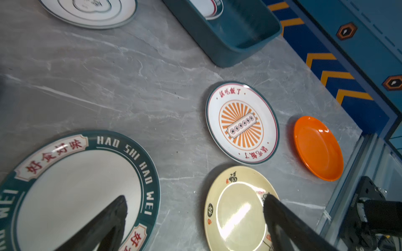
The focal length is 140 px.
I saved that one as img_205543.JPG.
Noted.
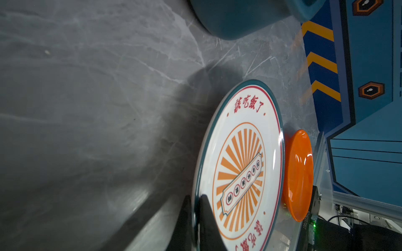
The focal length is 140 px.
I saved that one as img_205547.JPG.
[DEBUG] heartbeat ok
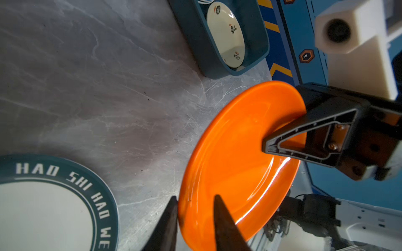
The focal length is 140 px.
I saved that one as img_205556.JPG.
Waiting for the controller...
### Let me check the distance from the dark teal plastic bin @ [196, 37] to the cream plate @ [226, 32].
approx. 160 mm

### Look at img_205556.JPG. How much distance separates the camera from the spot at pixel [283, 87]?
approx. 117 mm

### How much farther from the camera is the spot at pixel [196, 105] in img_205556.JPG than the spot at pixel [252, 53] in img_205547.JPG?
103 mm

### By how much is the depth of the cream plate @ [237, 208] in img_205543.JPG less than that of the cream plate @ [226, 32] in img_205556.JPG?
131 mm

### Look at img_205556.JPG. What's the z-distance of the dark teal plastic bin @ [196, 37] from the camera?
approx. 264 mm

